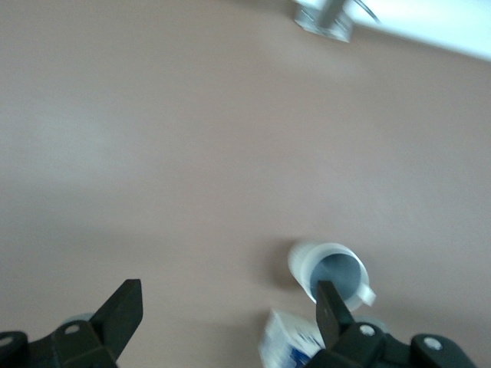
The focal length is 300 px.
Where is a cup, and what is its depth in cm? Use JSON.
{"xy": [314, 261], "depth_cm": 38.5}
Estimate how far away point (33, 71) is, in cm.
44.8
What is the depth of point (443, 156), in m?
0.493
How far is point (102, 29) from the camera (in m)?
0.458
